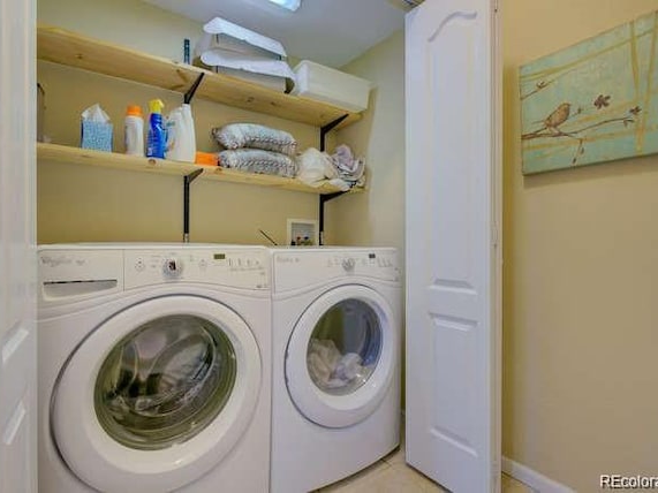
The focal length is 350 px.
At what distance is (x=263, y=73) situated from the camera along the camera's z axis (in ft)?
5.51

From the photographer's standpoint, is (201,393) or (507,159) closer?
(201,393)

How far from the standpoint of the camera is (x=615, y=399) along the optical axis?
1.20m

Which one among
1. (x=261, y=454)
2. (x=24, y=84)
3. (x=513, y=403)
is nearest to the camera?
(x=24, y=84)

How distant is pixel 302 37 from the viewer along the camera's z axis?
1.99 metres

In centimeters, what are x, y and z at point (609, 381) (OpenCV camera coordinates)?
(96, 46, 121)

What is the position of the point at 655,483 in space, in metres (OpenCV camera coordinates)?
(1.02, 0.74, 1.11)

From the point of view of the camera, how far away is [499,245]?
1248 millimetres

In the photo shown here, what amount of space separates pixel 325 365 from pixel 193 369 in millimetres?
575

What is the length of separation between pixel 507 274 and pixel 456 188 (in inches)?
17.9

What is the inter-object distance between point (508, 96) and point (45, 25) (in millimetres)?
1815

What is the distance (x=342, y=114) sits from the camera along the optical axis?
207 centimetres

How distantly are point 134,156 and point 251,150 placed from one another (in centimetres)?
53

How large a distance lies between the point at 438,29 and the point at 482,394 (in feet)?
4.67

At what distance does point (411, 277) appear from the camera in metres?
1.53

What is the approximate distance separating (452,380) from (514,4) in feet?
5.14

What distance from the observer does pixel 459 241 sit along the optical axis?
4.38 ft

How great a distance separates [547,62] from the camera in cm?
134

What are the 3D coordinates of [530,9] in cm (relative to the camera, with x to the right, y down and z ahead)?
(81, -95, 141)

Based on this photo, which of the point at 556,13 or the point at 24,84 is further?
the point at 556,13

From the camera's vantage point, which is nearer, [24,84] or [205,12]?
[24,84]

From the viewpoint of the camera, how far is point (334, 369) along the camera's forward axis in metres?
1.57

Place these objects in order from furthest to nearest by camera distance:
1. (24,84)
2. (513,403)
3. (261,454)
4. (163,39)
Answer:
(163,39) > (513,403) > (261,454) > (24,84)
